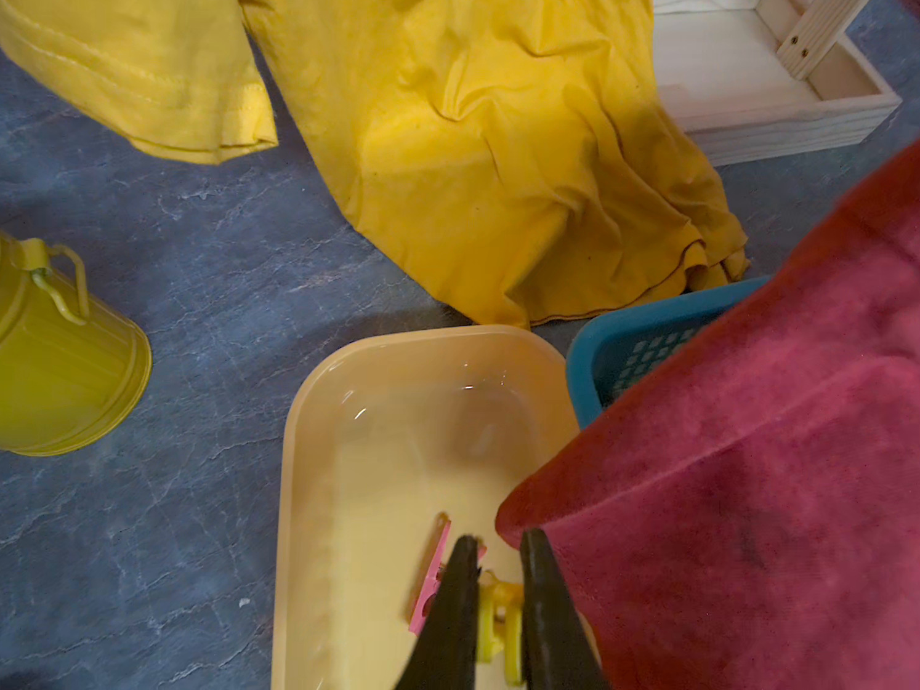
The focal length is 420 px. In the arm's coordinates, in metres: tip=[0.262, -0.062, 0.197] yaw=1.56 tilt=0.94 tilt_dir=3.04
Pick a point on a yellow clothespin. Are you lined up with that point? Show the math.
Yellow clothespin: pixel (499, 620)
Going straight down, the gripper lands at: (464, 545)
Error right in the picture ≈ -0.002 m
Error up in the picture ≈ -0.010 m
Picture right, in the arm's axes = (cos(yaw), sin(yaw)) = (cos(1.56), sin(1.56)) = (0.011, 1.000)
Picture up, in the arm's axes = (-sin(yaw), cos(yaw)) = (-1.000, 0.011)
Move = error right * picture right + error up * picture up = -0.002 * (0.011, 1.000) + (-0.010) * (-1.000, 0.011) = (0.010, -0.002) m
Target = tip + move = (0.262, -0.062) + (0.010, -0.002) = (0.272, -0.064) m
Distance to move = sqrt(0.010^2 + (-0.002)^2) = 0.010 m
Lined up (within 0.02 m)? 0.010 < 0.02, so yes
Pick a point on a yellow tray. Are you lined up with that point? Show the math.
Yellow tray: pixel (323, 464)
Going straight down, the gripper lands at: (464, 545)
Error right in the picture ≈ -0.086 m
Error up in the picture ≈ 0.042 m
Picture right, in the arm's axes = (cos(yaw), sin(yaw)) = (cos(1.56), sin(1.56)) = (0.011, 1.000)
Picture up, in the arm's axes = (-sin(yaw), cos(yaw)) = (-1.000, 0.011)
Move = error right * picture right + error up * picture up = -0.086 * (0.011, 1.000) + 0.042 * (-1.000, 0.011) = (-0.043, -0.086) m
Target = tip + move = (0.262, -0.062) + (-0.043, -0.086) = (0.219, -0.148) m
Distance to move = sqrt((-0.043)^2 + (-0.086)^2) = 0.096 m
Lined up (within 0.02 m)? 0.096 >= 0.02, so no
